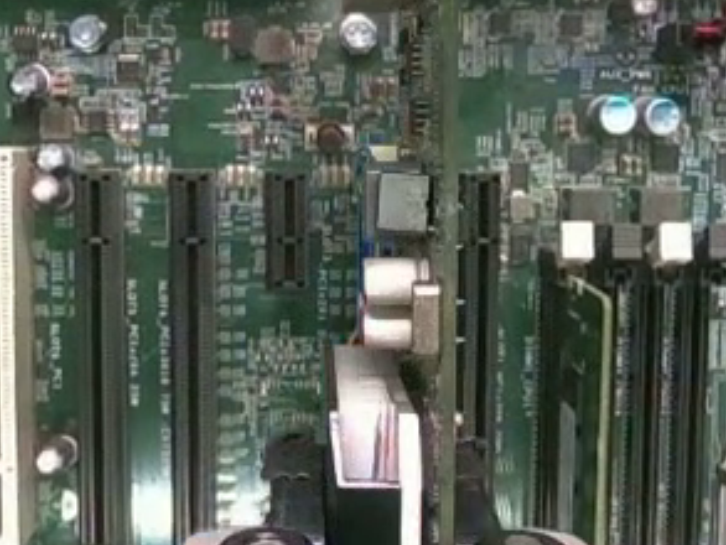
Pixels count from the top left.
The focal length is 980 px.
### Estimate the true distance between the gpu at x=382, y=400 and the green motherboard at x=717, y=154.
about 11.5 cm

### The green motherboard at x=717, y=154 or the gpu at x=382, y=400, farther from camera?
the green motherboard

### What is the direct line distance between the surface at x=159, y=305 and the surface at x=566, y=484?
about 9.4 cm

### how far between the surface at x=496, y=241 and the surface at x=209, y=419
about 7.3 cm

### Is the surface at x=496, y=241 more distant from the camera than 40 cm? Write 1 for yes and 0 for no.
0

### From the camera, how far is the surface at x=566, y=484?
about 21.1 cm

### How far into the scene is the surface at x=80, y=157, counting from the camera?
about 20.6 cm

